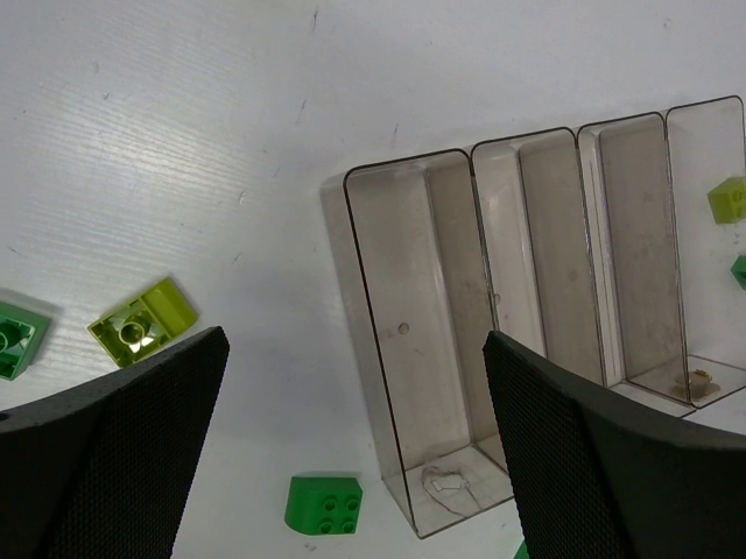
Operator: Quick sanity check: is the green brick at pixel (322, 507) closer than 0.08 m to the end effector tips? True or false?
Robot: False
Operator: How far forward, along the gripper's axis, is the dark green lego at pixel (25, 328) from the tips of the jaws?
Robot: 0.051 m
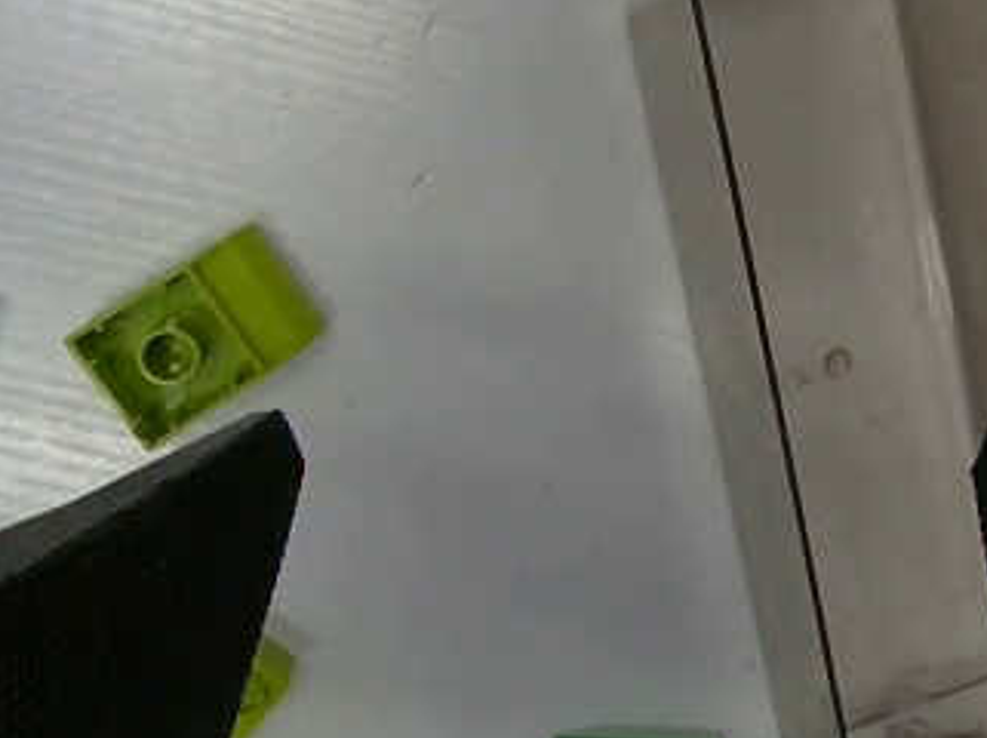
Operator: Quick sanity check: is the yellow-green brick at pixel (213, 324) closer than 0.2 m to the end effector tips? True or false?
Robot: True
